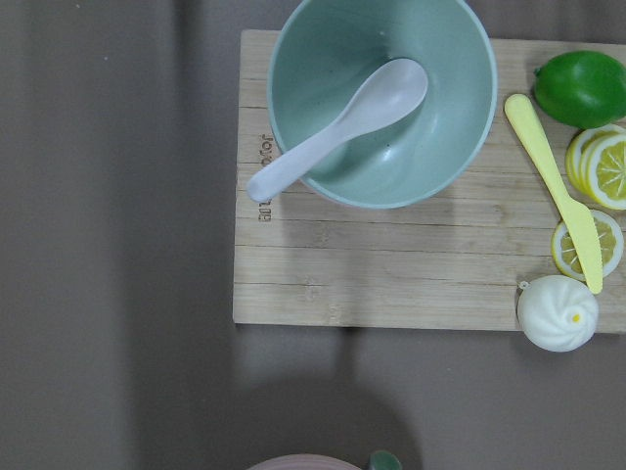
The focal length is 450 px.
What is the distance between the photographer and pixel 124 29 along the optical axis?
14.83 inches

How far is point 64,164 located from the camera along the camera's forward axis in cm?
37.7

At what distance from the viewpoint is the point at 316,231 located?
1.217 ft

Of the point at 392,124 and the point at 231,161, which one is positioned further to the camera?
the point at 231,161

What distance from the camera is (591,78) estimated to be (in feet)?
1.065

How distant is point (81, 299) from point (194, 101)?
0.190 m

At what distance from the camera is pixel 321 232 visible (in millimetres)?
371

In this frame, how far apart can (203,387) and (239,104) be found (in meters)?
0.237

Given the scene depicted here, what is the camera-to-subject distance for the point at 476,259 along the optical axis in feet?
1.228

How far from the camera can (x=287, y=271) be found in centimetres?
37.1

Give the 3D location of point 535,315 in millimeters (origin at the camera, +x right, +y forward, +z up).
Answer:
(170, 348, -63)

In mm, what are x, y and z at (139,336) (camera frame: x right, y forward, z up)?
(-147, 380, -86)

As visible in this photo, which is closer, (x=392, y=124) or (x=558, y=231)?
(x=392, y=124)

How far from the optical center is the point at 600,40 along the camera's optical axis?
1.256 ft

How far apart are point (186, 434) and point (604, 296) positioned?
370 millimetres

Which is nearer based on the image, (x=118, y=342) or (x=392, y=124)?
(x=392, y=124)

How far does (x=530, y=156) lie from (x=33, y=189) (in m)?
0.411

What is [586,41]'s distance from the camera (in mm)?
383

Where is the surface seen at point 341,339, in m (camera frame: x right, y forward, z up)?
(0.023, 0.382, -0.089)

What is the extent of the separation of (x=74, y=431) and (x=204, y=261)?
0.591 feet

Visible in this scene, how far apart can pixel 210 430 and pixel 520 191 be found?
327mm
